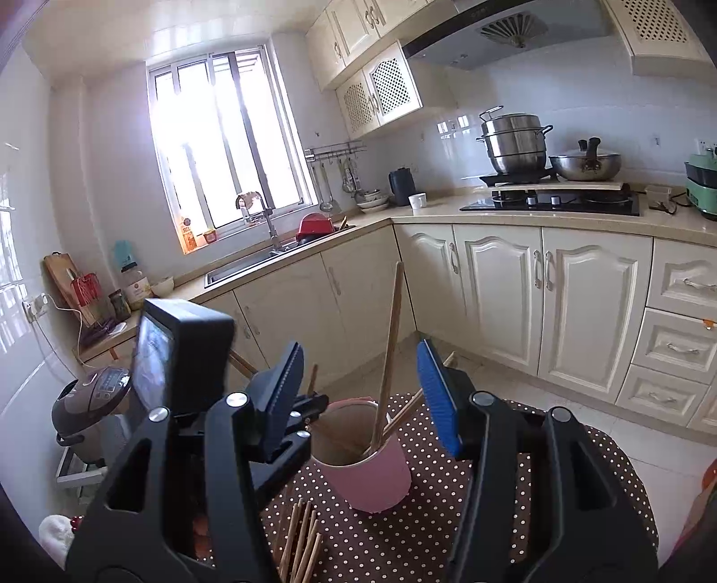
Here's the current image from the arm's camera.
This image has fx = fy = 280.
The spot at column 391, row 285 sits 1489 mm from the camera.
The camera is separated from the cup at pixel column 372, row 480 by 188 mm.
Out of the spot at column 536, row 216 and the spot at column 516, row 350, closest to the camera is the spot at column 536, row 216.
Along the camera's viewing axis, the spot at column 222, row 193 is 1557 mm out.
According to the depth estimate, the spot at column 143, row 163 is 1143 mm from the camera.
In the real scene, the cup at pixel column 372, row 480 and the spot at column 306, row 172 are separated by 1818 mm, point to point.
